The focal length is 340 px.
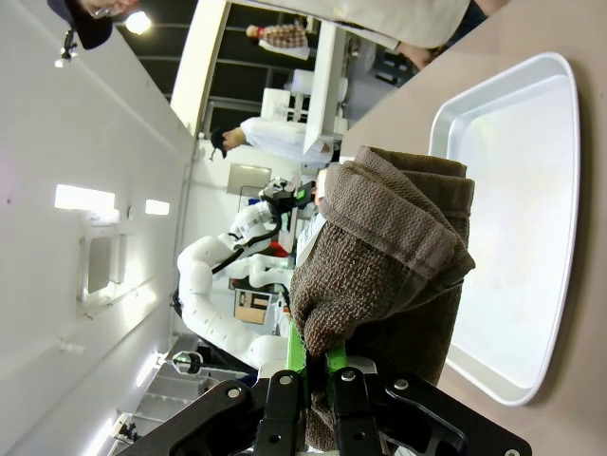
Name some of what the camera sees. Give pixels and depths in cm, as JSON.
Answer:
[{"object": "folded brown towel", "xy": [389, 257], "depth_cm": 11.4}]

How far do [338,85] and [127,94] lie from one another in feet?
7.709

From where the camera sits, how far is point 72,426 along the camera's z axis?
2.221m

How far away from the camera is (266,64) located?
6147 millimetres

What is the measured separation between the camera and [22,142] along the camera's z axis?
1.581 metres

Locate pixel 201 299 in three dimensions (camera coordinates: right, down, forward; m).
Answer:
(-0.333, 0.212, 1.079)

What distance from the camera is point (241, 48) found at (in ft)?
19.945

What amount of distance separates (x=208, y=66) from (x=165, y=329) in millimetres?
4903

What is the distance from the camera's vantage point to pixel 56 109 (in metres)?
1.886

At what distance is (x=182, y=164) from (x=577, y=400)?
6.141 meters

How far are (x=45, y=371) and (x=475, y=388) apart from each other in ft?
9.185

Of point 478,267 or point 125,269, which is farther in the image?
point 125,269

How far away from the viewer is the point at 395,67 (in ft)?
9.140

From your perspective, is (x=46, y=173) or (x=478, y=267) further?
(x=46, y=173)

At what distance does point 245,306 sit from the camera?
3475 millimetres

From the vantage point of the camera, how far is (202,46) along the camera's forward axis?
5.878 m

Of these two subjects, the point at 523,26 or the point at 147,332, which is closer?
the point at 523,26

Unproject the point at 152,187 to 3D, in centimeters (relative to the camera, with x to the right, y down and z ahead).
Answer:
(-205.3, -63.1, 435.4)
